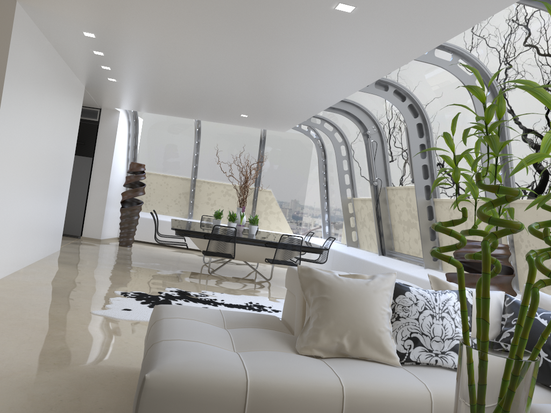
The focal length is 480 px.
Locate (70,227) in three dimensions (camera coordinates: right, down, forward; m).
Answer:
(-4.49, 0.47, 10.47)

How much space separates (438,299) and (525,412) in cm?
163

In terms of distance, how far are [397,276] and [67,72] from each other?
574 centimetres

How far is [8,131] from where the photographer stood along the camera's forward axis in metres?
5.00

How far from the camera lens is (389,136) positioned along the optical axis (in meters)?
7.97

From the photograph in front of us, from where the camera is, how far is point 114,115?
10493 mm

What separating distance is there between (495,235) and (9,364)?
306 cm

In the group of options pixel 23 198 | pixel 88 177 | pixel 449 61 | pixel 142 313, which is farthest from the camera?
pixel 88 177

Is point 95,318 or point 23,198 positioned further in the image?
point 23,198

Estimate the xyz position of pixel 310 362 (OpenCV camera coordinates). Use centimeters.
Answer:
(18, 80, 245)

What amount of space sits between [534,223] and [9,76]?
5016 mm

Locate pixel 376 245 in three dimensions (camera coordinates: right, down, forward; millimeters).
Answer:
(1909, 734, 8981)

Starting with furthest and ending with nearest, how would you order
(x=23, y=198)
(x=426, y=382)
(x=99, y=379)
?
(x=23, y=198)
(x=99, y=379)
(x=426, y=382)

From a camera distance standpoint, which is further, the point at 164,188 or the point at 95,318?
the point at 164,188

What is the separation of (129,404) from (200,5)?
10.6 ft

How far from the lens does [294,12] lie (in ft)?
13.1

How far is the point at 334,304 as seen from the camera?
8.76 ft

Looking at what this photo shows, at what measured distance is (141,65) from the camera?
6.43 m

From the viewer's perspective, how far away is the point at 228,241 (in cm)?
727

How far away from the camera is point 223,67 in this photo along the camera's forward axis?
19.5 ft

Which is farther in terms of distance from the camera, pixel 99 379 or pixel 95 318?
pixel 95 318

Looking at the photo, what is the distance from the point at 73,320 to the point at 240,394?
2.69 m

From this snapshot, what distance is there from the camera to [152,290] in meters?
6.05
